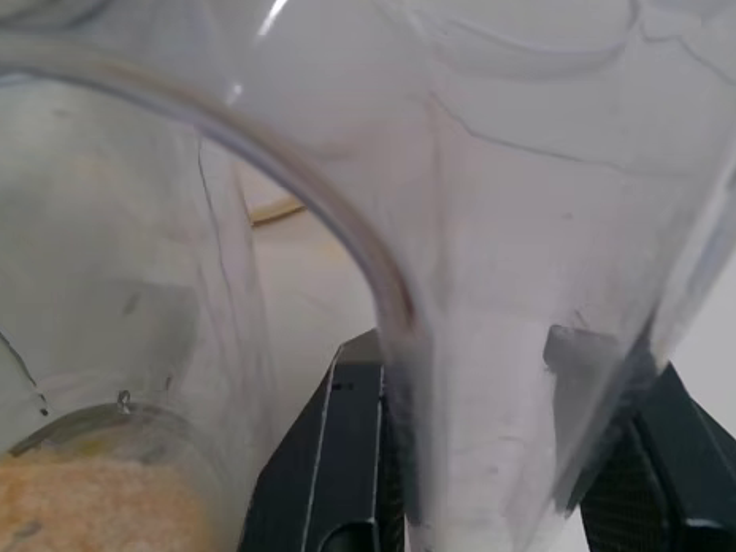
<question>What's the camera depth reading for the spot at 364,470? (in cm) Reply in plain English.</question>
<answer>It's roughly 6.3 centimeters from the lens.</answer>
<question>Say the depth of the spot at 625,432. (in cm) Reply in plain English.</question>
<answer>It's 6.8 centimeters away.</answer>
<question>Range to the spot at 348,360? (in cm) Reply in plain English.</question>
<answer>Maybe 7.7 centimeters.</answer>
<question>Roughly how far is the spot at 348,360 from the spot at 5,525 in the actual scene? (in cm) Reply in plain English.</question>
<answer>Approximately 6.3 centimeters.</answer>
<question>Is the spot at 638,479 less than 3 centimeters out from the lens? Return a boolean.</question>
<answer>false</answer>
